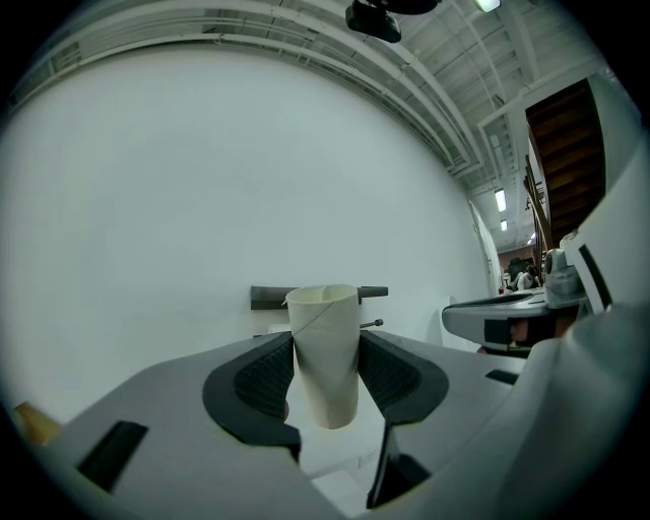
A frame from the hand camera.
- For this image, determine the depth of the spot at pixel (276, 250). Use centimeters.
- 34.4 cm
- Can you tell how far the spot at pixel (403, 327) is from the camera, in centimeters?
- 48.0 cm
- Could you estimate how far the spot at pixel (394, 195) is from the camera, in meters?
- 0.649 m
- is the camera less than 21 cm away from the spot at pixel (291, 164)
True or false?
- false
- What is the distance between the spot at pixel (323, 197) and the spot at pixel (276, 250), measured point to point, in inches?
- 8.7 in
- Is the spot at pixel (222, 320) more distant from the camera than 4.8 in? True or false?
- true
